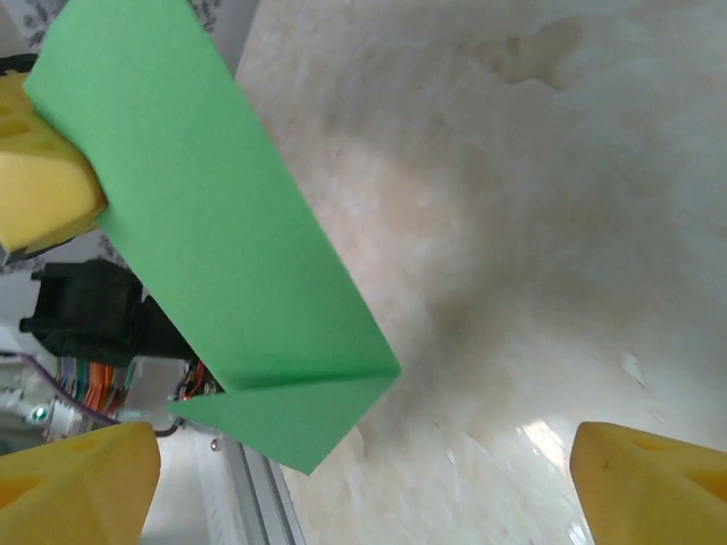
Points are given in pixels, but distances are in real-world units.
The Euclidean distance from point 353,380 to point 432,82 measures 178 mm.
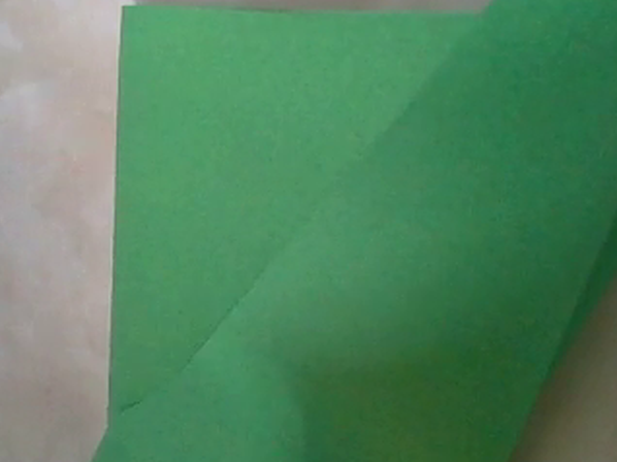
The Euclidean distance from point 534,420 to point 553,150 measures 27 mm.
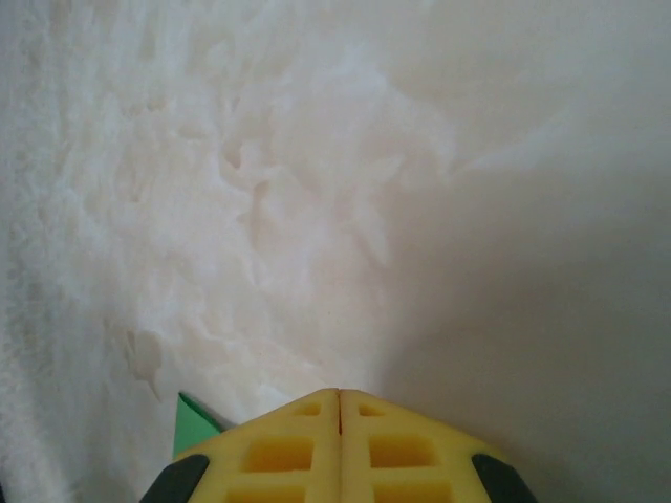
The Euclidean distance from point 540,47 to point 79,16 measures 312 mm.
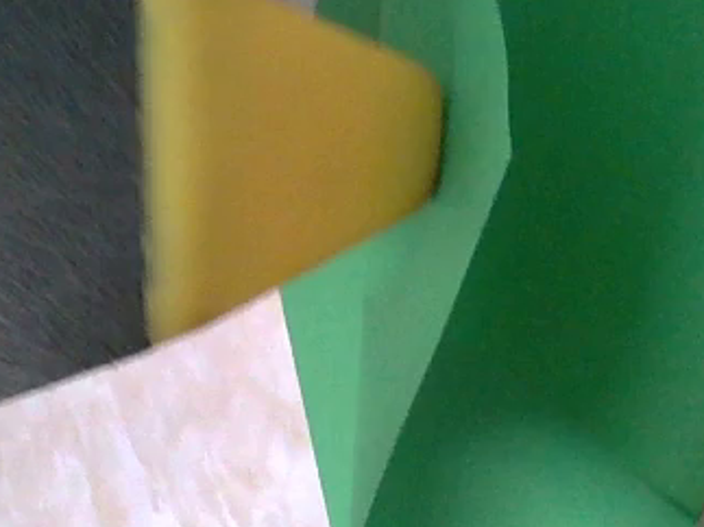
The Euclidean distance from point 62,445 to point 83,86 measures 199 mm.
